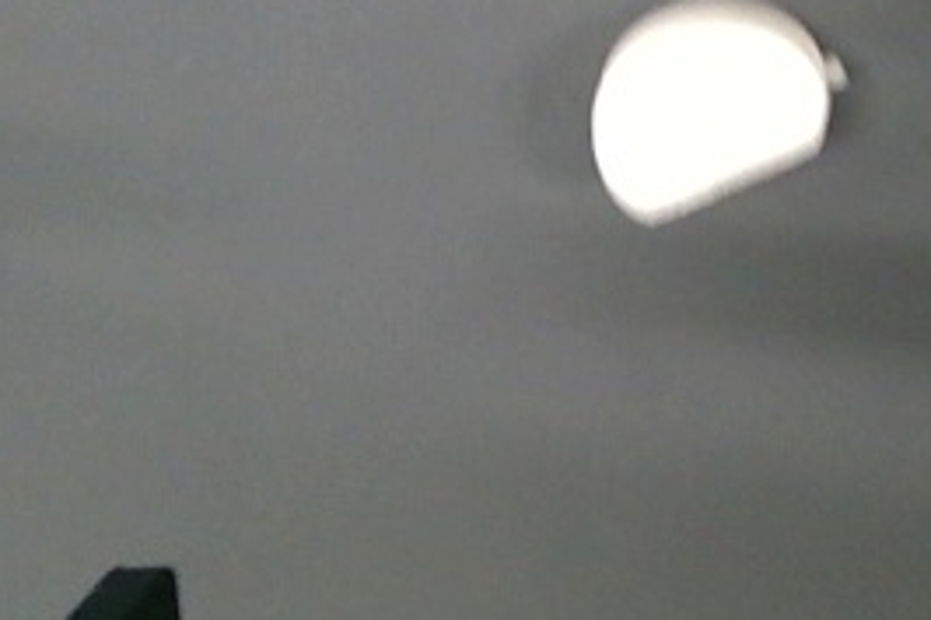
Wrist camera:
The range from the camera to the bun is 356 mm.
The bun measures 66 mm across.
